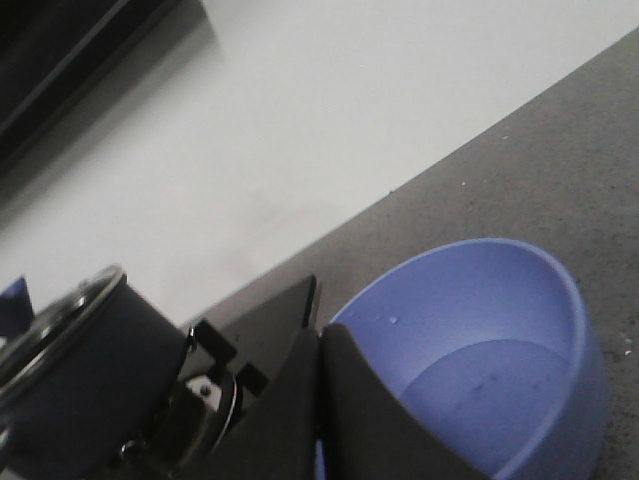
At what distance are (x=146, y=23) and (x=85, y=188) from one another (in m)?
0.255

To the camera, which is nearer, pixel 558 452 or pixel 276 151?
pixel 558 452

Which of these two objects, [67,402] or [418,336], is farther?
[67,402]

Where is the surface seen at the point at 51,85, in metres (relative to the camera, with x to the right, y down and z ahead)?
(-0.288, -0.153, 0.523)

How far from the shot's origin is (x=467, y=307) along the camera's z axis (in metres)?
0.271

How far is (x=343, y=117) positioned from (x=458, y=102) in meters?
0.129

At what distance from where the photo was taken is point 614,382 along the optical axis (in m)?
0.223

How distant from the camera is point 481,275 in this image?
0.255 m

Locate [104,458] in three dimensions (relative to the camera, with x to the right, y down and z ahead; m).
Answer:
(-0.153, 0.159, 0.343)

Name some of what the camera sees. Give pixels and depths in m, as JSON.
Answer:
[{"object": "lighter blue bowl", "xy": [478, 360], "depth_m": 0.269}, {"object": "pot", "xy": [69, 380], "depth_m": 0.327}]

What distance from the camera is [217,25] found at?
0.532 m

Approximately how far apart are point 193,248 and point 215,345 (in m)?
0.227

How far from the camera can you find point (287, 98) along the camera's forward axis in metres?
0.560

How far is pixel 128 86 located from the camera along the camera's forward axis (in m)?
0.569

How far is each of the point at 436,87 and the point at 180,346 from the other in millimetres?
377

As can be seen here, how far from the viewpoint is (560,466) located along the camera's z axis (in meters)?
0.157

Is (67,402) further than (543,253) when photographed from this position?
Yes

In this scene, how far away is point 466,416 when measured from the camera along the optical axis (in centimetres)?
25.2
